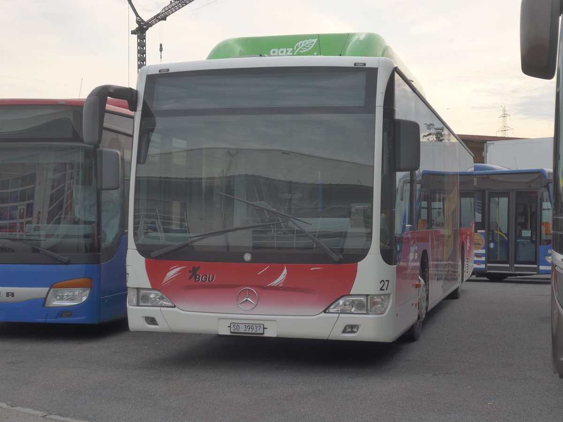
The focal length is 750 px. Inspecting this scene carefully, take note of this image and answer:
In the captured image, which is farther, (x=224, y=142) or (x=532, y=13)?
(x=224, y=142)

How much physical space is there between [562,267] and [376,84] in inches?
112

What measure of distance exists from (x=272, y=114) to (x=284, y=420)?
9.57 feet

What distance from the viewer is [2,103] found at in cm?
896

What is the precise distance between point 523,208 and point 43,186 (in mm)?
14110

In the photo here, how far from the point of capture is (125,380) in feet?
21.9

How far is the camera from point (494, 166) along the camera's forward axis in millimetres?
21125

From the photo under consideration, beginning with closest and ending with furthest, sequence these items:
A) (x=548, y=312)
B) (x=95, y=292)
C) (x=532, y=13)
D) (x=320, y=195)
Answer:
(x=532, y=13) → (x=320, y=195) → (x=95, y=292) → (x=548, y=312)

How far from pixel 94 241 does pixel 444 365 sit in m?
4.19

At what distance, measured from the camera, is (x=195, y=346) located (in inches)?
339

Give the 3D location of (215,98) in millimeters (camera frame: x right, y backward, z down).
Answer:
(-630, -7133, -1071)

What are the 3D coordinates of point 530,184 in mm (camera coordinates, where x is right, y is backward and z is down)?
(6461, -19469, -687)

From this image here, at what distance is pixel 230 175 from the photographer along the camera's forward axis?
695cm

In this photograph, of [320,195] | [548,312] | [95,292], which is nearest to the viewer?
[320,195]

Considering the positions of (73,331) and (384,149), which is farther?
(73,331)

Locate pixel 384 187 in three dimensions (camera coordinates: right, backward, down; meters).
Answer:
(0.93, -6.79, -0.21)

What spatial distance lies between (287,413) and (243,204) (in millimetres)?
2086

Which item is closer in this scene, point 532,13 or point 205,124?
point 532,13

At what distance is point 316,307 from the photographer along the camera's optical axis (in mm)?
6738

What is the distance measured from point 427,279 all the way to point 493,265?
448 inches

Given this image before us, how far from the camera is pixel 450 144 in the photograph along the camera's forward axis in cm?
1195

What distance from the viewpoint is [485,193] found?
20.1 meters

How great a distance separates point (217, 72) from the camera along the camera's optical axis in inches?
283
